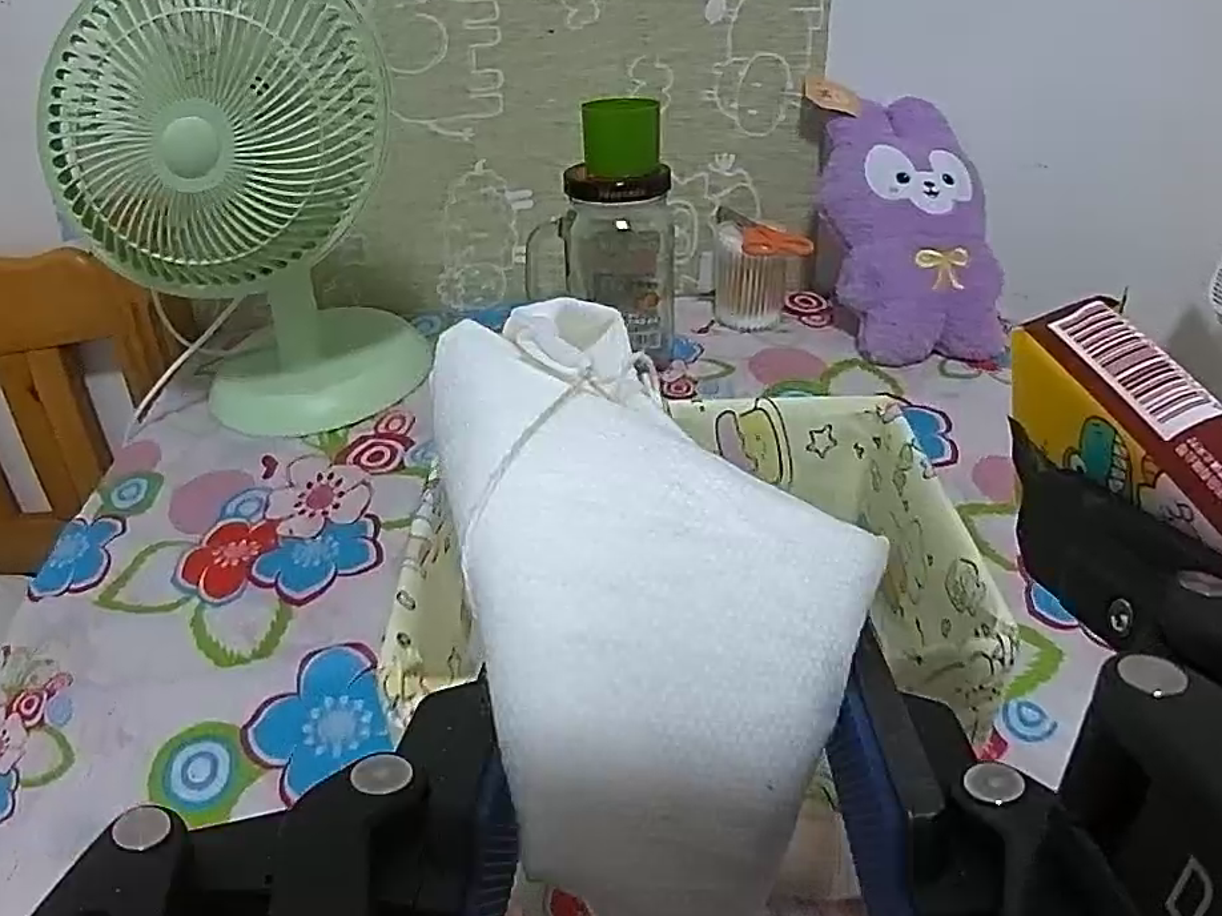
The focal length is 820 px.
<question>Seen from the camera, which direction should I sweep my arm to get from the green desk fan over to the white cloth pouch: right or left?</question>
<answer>right</answer>
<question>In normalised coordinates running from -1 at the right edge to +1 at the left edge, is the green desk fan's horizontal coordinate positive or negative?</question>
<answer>positive</answer>
